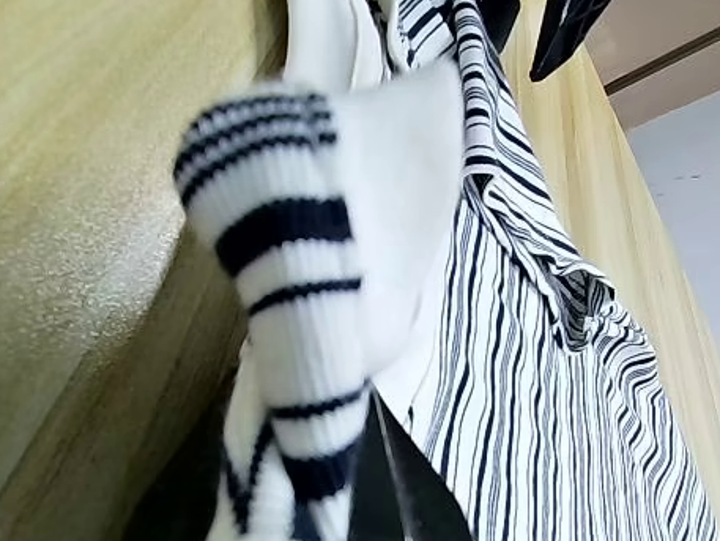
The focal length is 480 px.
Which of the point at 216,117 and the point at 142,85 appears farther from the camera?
the point at 142,85

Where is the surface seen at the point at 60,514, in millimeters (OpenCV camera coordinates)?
(-44, 36, 63)

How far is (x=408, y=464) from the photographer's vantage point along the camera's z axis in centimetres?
6.4

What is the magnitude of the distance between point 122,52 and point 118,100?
0.039ft

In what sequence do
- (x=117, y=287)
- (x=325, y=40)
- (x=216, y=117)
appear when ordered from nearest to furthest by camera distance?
(x=216, y=117)
(x=117, y=287)
(x=325, y=40)

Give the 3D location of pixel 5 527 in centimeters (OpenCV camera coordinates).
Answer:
(-4.9, 3.5, 5.8)

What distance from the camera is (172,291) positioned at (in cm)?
9.1

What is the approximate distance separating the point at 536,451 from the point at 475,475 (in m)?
0.04

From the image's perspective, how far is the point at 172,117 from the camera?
107 mm

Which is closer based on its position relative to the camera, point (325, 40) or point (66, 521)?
point (66, 521)

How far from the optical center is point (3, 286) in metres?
0.07

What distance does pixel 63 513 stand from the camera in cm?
6.3

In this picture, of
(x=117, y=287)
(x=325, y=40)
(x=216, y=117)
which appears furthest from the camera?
(x=325, y=40)

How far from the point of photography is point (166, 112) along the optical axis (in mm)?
107

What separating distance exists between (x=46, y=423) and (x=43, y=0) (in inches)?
3.11

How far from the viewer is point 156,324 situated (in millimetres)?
86

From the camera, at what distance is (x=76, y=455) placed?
6.8 cm

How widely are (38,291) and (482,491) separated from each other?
12.6cm

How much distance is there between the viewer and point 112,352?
0.256ft

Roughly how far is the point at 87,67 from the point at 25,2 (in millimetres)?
14

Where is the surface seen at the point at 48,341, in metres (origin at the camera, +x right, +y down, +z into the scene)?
(-0.050, 0.011, 0.071)

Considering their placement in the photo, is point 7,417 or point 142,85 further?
point 142,85

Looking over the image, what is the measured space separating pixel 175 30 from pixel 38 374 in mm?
87
